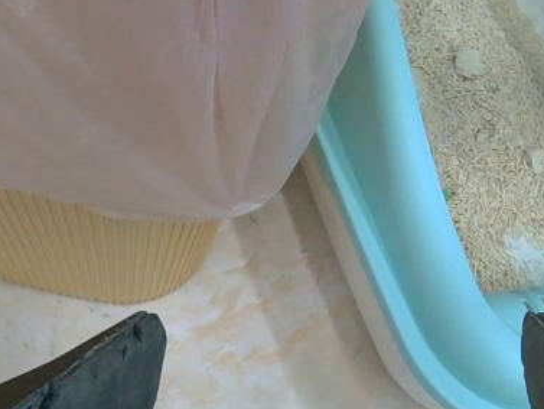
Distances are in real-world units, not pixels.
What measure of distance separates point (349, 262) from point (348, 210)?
0.112 ft

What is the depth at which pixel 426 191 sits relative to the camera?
0.32 metres

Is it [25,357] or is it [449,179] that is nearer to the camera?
[25,357]

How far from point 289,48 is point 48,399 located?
4.24 inches

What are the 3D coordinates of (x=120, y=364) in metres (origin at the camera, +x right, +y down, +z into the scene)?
(-0.029, 0.031, 0.124)

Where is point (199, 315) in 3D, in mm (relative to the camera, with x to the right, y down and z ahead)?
(-44, 71, 398)

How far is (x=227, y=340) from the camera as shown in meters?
0.39

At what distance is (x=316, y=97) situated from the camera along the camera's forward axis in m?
0.21

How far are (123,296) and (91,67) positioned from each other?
24.1 centimetres

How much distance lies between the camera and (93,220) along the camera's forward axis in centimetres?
28.1

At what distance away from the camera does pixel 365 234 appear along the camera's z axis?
33.7 cm

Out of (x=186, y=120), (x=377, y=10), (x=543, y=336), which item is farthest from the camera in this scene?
(x=377, y=10)

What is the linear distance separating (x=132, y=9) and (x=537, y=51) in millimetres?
516

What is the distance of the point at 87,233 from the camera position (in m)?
0.30

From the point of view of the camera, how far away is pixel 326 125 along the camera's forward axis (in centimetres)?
35.6

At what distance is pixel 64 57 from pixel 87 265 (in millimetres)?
198

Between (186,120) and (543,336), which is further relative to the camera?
(186,120)

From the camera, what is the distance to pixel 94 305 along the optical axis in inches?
15.26

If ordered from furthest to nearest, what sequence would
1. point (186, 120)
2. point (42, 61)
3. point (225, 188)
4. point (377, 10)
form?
point (377, 10) → point (225, 188) → point (186, 120) → point (42, 61)

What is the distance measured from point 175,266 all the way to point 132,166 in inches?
7.10

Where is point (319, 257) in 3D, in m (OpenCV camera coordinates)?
(0.034, 0.037, 0.430)

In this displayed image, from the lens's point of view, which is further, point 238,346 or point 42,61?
point 238,346

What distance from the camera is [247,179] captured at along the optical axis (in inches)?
8.36
